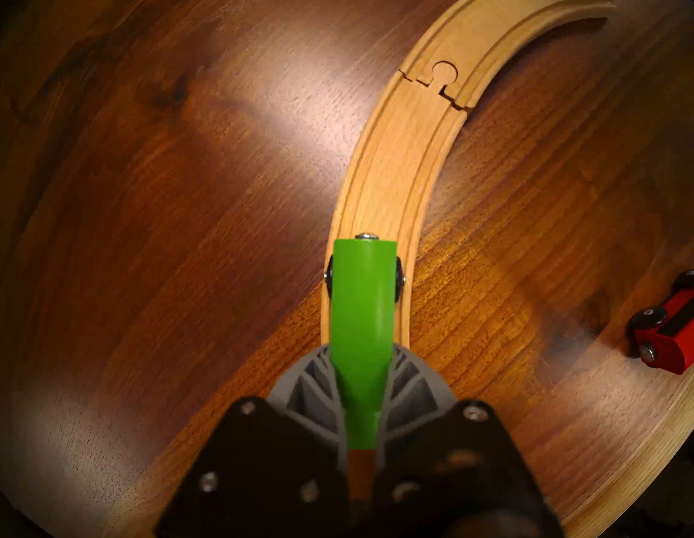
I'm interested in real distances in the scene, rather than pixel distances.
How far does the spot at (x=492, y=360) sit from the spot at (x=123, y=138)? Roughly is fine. About 23 cm apart.
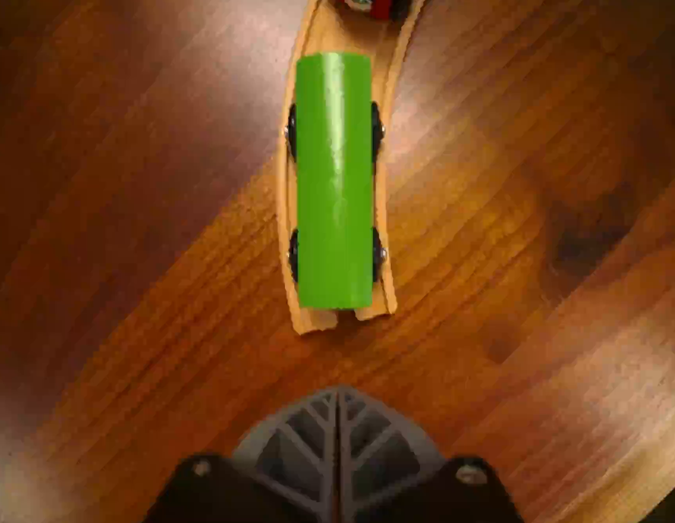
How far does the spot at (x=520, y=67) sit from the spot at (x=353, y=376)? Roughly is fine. About 14 cm apart.
